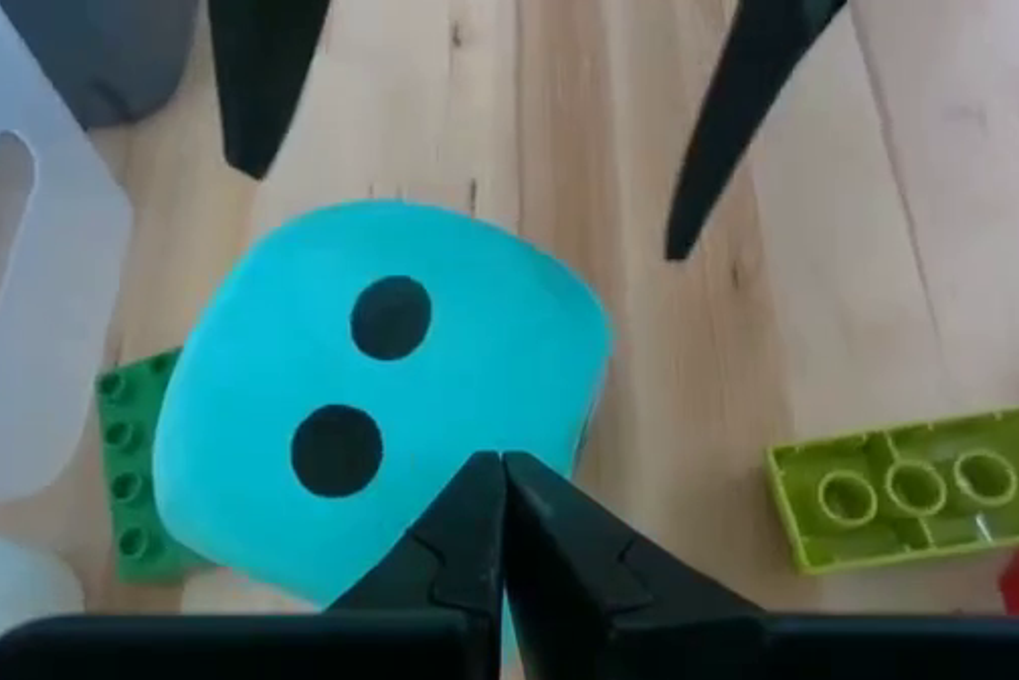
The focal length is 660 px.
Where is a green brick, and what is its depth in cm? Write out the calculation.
Position in the image: (949, 486)
Endpoints: (917, 423), (937, 555)
Apparent size = sqrt((937 - 917)^2 + (555 - 423)^2) = 134 px
True size ≈ 3.2 cm
Depth = focal length * true size / apparent size = 660 * 3.2 / 134 = 15.8 cm
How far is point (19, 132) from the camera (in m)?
0.180
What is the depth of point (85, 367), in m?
0.215
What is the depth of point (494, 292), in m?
0.127
